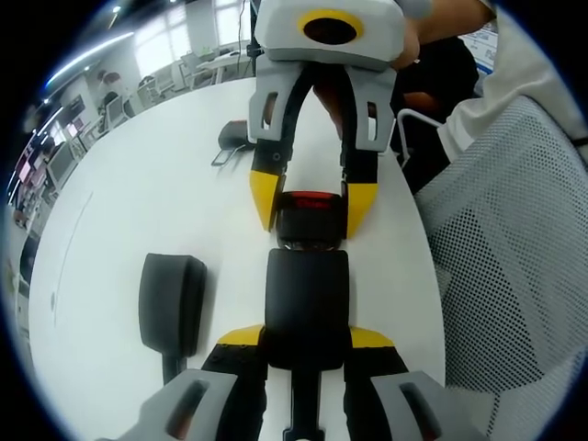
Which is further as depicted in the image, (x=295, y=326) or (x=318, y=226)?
(x=318, y=226)

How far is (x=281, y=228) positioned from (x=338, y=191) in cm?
8.0

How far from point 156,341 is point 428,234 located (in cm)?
26.3

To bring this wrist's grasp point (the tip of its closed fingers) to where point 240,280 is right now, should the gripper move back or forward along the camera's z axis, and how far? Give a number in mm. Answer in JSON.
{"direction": "forward", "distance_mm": 27}

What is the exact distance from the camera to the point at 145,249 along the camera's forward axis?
0.503 feet

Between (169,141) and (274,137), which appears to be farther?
(169,141)

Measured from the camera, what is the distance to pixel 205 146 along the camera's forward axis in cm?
23.4

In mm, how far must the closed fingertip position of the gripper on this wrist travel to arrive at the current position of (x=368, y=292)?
54

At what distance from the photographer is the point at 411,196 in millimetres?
186

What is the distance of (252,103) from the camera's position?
11.1cm

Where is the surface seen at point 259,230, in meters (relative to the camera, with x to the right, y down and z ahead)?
(-0.037, -0.004, 0.165)

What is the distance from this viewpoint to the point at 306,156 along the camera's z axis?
0.214m

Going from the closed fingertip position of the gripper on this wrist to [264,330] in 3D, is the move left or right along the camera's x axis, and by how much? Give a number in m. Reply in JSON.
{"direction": "left", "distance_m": 0.025}

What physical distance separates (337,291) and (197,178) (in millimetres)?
196

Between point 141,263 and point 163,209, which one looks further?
point 163,209

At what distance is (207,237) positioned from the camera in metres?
0.161

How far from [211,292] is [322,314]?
0.296 feet

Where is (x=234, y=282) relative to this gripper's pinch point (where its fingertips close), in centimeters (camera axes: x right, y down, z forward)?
(-5.6, -2.2, 2.6)

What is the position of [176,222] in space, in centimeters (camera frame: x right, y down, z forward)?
(-12.8, -1.2, 16.9)

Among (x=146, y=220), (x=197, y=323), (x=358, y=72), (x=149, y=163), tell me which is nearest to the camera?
(x=358, y=72)

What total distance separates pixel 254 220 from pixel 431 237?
0.587ft

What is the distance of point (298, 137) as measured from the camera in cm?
23.6

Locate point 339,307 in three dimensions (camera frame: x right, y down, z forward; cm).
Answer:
(2.0, 4.0, 10.1)

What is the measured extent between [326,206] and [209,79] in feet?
8.263

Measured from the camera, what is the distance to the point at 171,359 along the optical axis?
99mm

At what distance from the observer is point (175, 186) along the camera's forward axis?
19.5 centimetres

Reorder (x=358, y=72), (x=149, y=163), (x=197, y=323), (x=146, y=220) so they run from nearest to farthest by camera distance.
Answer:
(x=358, y=72) → (x=197, y=323) → (x=146, y=220) → (x=149, y=163)
